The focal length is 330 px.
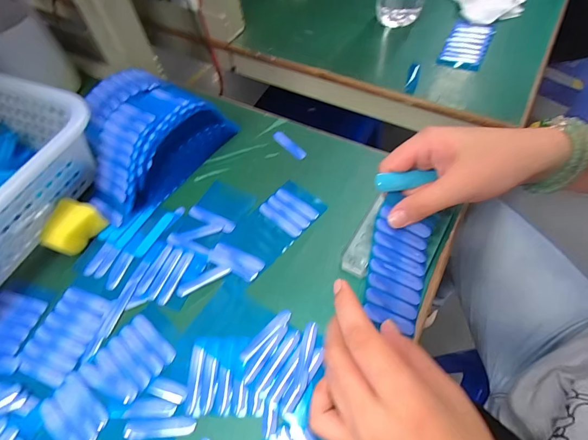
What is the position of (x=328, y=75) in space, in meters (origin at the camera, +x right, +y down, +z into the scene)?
(0.047, -0.195, 0.449)

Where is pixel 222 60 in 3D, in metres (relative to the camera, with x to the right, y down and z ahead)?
(-0.119, -0.264, 0.550)

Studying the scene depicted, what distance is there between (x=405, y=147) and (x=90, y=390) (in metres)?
0.308

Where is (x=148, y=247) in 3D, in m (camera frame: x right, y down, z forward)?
(-0.138, 0.027, 0.315)

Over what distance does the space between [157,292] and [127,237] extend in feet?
0.238

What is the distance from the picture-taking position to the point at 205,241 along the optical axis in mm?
316

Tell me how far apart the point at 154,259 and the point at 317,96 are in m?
0.327

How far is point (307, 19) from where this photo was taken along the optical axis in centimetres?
66.6

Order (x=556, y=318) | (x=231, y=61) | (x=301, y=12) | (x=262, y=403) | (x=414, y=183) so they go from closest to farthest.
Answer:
(x=262, y=403)
(x=414, y=183)
(x=556, y=318)
(x=231, y=61)
(x=301, y=12)

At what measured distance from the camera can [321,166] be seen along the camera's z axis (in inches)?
13.97

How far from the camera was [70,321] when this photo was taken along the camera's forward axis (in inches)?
11.26

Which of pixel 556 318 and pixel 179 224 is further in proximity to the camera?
pixel 556 318

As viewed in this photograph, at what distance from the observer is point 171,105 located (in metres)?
0.325

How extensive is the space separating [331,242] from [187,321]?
0.462 ft

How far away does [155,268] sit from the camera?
11.93 inches

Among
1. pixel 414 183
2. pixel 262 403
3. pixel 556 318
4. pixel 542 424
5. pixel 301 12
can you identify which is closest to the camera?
pixel 262 403

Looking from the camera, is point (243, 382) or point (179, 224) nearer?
point (243, 382)

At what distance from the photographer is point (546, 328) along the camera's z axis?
0.433 m

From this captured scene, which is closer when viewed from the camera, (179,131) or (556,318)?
(179,131)

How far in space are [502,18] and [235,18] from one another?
15.53 inches

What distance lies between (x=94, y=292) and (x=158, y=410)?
0.398 feet

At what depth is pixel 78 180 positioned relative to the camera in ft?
1.118

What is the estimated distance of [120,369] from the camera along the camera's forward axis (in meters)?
0.260
